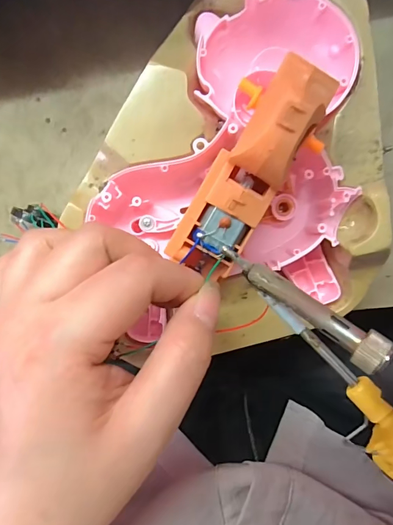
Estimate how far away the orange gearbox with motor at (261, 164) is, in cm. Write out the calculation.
Opposite edges: (317, 67), (188, 268)
Physical span ≈ 9.1 cm
Span in pixels = √((317 - 188)² + (268 - 67)²) = 239 px
Focal length ≈ 370 px
Depth = focal length × physical span / span in pixels = 370 × 9.1 / 239 = 14.1 cm
